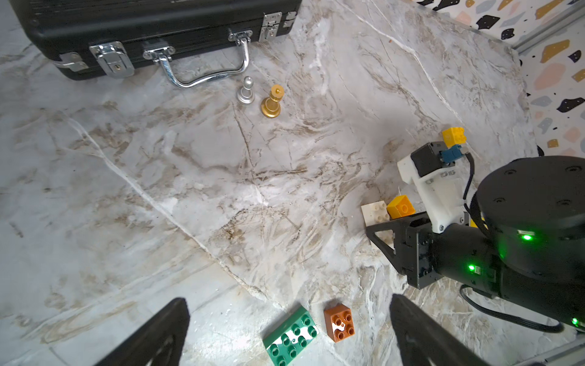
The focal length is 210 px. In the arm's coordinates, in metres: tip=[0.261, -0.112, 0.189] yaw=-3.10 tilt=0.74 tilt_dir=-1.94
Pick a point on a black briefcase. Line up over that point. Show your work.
Black briefcase: at (96, 37)
Spot straight below the gripper: (240, 261)
Gap right in the image ~ -0.152 m
Gap up in the image ~ 0.205 m
Image right, in the arm's axes = (cos(yaw), sin(yaw)) = (cos(-3.10), sin(-3.10)) = (-0.999, -0.042)
Image up, in the arm's axes = (-sin(yaw), cos(yaw)) = (0.042, -0.999)
Move = gap right * image right + gap up * image up = -0.152 * (-0.999, -0.042) + 0.205 * (0.042, -0.999) = (0.160, -0.198) m
Goal = tip + move = (0.261, -0.112) + (0.160, -0.198) = (0.421, -0.310) m
Distance to move = sqrt(0.160**2 + (-0.198)**2) = 0.255 m
Already lined up (within 0.02 m)? 0.255 >= 0.02, so no
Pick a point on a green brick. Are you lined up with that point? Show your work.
Green brick: at (289, 339)
Spot straight below the gripper: (240, 261)
Gap right in the image ~ 0.058 m
Gap up in the image ~ -0.083 m
Image right, in the arm's axes = (cos(yaw), sin(yaw)) = (cos(-3.10), sin(-3.10)) = (-0.999, -0.042)
Image up, in the arm's axes = (-sin(yaw), cos(yaw)) = (0.042, -0.999)
Move = gap right * image right + gap up * image up = 0.058 * (-0.999, -0.042) + (-0.083) * (0.042, -0.999) = (-0.061, 0.080) m
Goal = tip + move = (0.261, -0.112) + (-0.061, 0.080) = (0.200, -0.032) m
Distance to move = sqrt((-0.061)**2 + 0.080**2) = 0.101 m
Lined up (within 0.02 m)? 0.101 >= 0.02, so no
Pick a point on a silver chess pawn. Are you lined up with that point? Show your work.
Silver chess pawn: at (244, 93)
Spot straight below the gripper: (240, 261)
Gap right in the image ~ -0.006 m
Gap up in the image ~ 0.210 m
Image right, in the arm's axes = (cos(yaw), sin(yaw)) = (cos(-3.10), sin(-3.10)) = (-0.999, -0.042)
Image up, in the arm's axes = (-sin(yaw), cos(yaw)) = (0.042, -0.999)
Move = gap right * image right + gap up * image up = -0.006 * (-0.999, -0.042) + 0.210 * (0.042, -0.999) = (0.015, -0.210) m
Goal = tip + move = (0.261, -0.112) + (0.015, -0.210) = (0.276, -0.322) m
Distance to move = sqrt(0.015**2 + (-0.210)**2) = 0.211 m
Lined up (within 0.02 m)? 0.211 >= 0.02, so no
